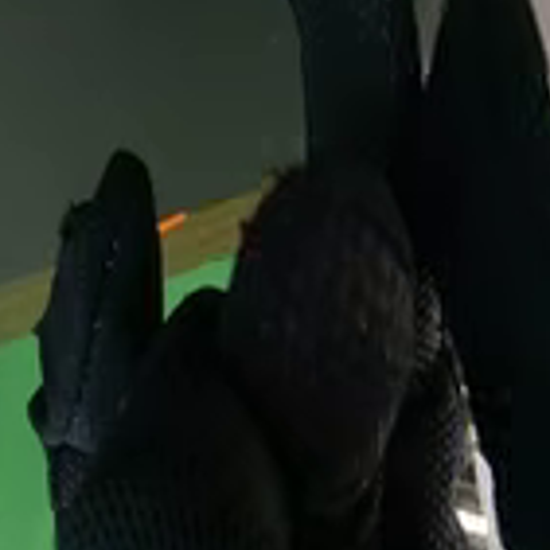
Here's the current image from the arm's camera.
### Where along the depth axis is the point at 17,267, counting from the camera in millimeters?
Around 270 mm

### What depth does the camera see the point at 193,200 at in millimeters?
Around 295 mm

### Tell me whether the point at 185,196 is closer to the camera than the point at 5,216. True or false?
False

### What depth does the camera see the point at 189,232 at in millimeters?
Around 335 mm

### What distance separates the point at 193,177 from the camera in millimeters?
Around 268 mm

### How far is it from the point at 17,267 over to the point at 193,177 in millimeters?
Around 115 mm

